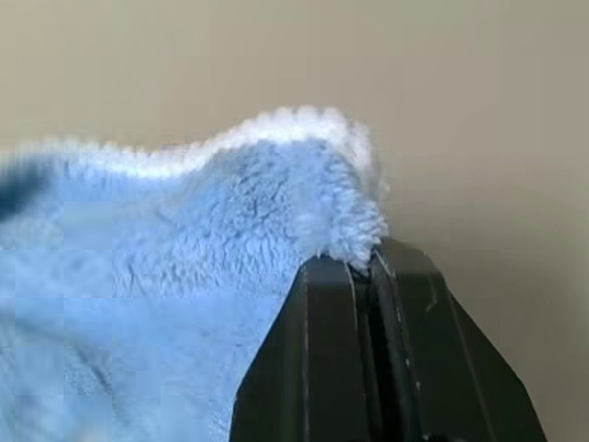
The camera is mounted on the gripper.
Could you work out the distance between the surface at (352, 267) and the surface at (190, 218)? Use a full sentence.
The actual distance between the surface at (352, 267) and the surface at (190, 218) is close to 36 millimetres.
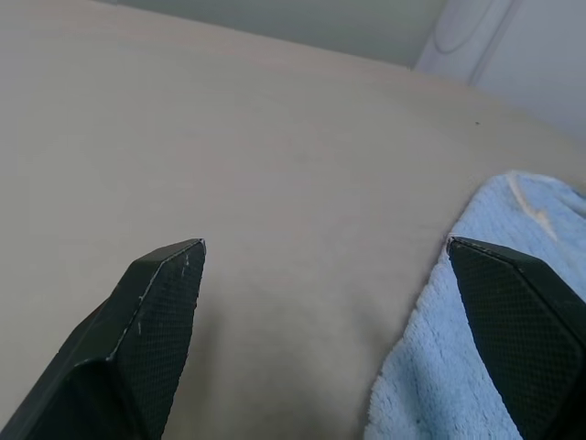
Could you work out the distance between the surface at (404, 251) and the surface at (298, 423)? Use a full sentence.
The actual distance between the surface at (404, 251) and the surface at (298, 423) is close to 133 millimetres.
